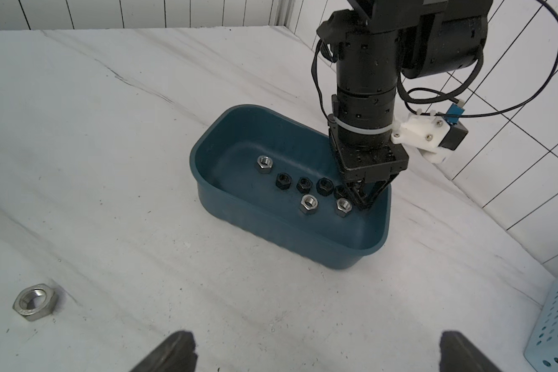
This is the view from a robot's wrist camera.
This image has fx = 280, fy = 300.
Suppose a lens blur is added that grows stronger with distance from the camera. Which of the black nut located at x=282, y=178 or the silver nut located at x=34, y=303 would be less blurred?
The silver nut.
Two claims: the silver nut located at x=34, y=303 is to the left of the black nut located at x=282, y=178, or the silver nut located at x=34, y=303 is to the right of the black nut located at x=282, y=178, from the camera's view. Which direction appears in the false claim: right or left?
Right.
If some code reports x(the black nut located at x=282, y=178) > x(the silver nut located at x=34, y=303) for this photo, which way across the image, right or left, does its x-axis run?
Right.
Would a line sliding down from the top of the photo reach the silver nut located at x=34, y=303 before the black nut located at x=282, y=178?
No.
